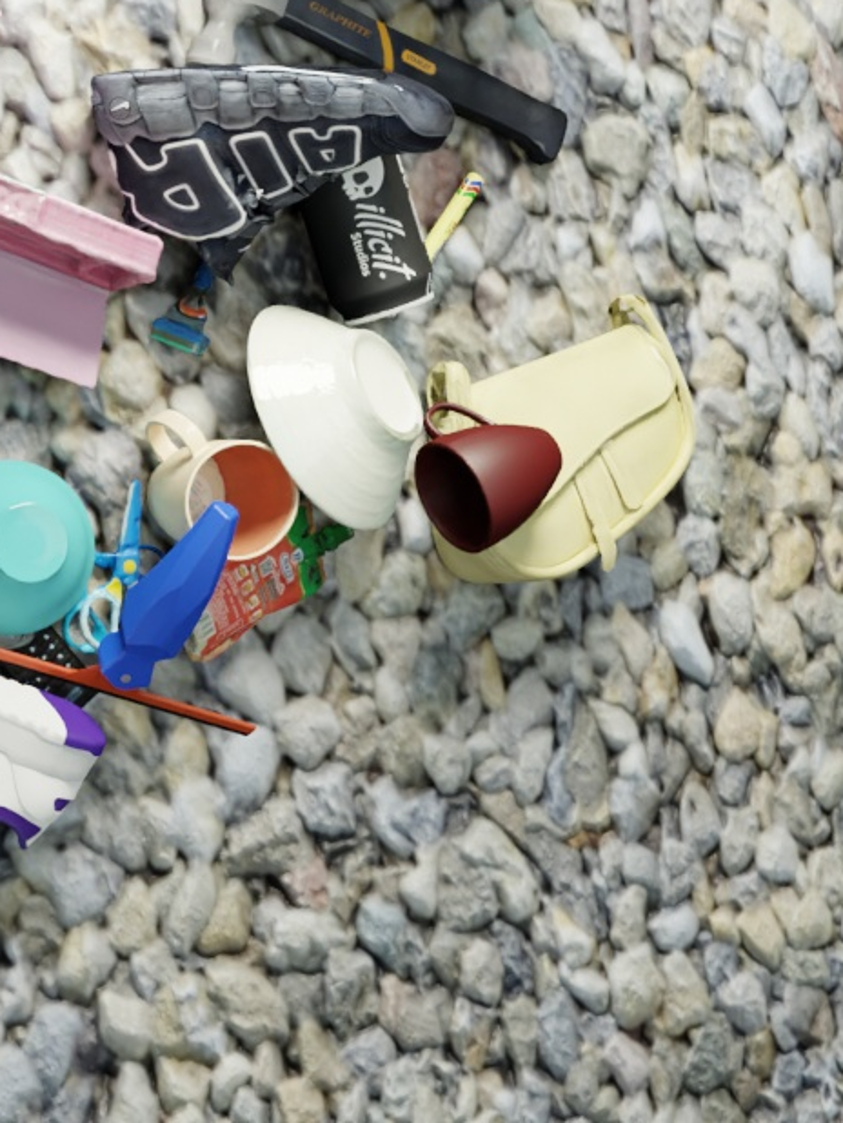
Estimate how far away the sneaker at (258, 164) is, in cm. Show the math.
Edge pixels: (93, 116), (456, 116)
Physical span across the view ≈ 25.0 cm
Span in the image = 456 - 93 = 363 px
Focal length ≈ 1670 px
Depth = focal length · physical span / span in the image = 1670 · 25.0 / 363 = 115.0 cm
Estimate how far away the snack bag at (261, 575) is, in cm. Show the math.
Edge pixels: (188, 652), (347, 526)
Physical span across the view ≈ 14.9 cm
Span in the image = √((347 - 188)² + (652 - 526)²) = 203 px
Depth = focal length · physical span / span in the image = 1670 · 14.9 / 203 = 122.6 cm
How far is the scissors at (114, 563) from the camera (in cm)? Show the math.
Edge pixels: (141, 484), (82, 653)
Physical span across the view ≈ 12.7 cm
Span in the image = √((141 - 82)² + (653 - 484)²) = 179 px
Depth = focal length · physical span / span in the image = 1670 · 12.7 / 179 = 118.5 cm
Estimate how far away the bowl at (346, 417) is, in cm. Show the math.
Edge pixels: (337, 321), (337, 522)
Physical span across the view ≈ 14.3 cm
Span in the image = 522 - 321 = 201 px
Depth = focal length · physical span / span in the image = 1670 · 14.3 / 201 = 118.8 cm
